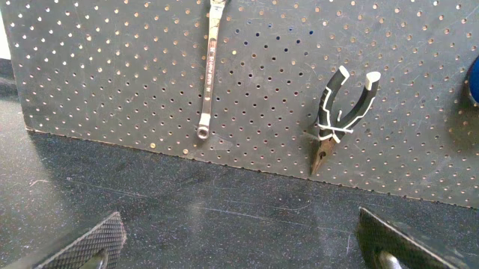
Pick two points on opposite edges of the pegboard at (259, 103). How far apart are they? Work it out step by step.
Physical size ≈ 63.2 cm
Edge pixels: (22, 103), (471, 103)
Size in the image = 471 − 22 = 449 px
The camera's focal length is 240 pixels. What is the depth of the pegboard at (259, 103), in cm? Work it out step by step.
Distance = focal length × physical size / size in the image = 240 × 63.2 / 449 = 33.8 cm
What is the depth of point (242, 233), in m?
0.274
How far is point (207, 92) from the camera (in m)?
0.332
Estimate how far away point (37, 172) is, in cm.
30.6
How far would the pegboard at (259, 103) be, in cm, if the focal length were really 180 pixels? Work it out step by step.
Distance = focal length × physical size / size in the image = 180 × 63.2 / 449 = 25.3 cm
